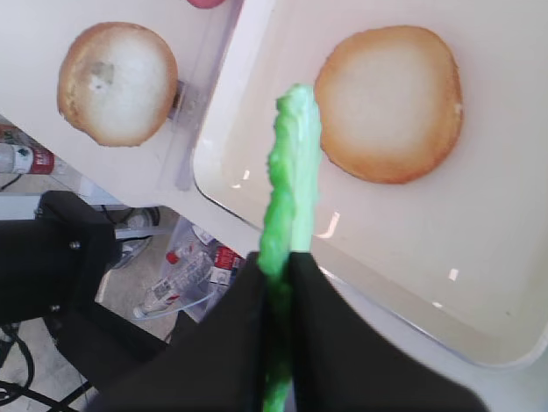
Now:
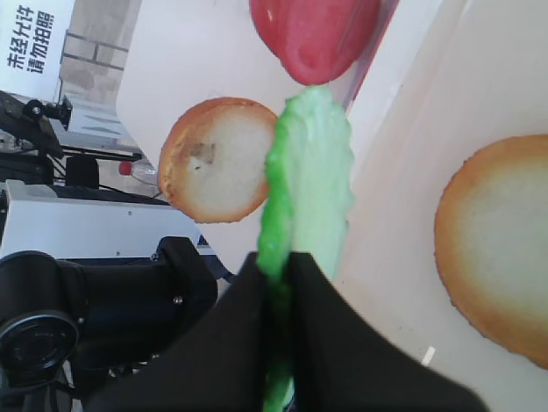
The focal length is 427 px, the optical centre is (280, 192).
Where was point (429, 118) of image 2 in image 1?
[297, 34]
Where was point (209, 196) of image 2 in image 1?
[110, 117]
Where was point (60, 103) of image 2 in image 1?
out of view
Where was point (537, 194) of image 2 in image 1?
[377, 69]
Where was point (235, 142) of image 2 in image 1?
[131, 65]
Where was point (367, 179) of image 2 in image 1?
[253, 92]
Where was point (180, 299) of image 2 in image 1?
[77, 244]
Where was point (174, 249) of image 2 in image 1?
[59, 202]
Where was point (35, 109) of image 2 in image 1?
out of view
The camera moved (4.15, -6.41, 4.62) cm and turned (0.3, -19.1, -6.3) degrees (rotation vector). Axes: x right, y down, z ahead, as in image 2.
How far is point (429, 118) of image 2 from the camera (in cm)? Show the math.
Match in image 1: (297, 34)
Lens distortion: small
With the camera's turn undone = (297, 34) rotated by (-0.3, 19.1, 6.3) degrees = (466, 35)
Disparity in y = 35 − 118 = -83 px
Pixels from centre = 35 − 192 = -157 px
Depth = (focal length × move down − pixels from centre × move ahead) / disparity = (427 × (-6.41) − (-157) × 4.62) / (-83) = (-2737.07 − (-725.34)) / (-83) = -2011.73 / (-83) = 24.2 cm
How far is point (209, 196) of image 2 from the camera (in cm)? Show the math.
Match in image 1: (110, 117)
Lens distortion: small
With the camera's turn undone = (110, 117) rotated by (-0.3, 19.1, 6.3) degrees = (269, 115)
Disparity in y = 115 − 196 = -81 px
Pixels from centre = 115 − 192 = -77 px
Depth = (focal length × move down − pixels from centre × move ahead) / disparity = (427 × (-6.41) − (-77) × 4.62) / (-81) = (-2737.07 − (-355.74)) / (-81) = -2381.33 / (-81) = 29.4 cm
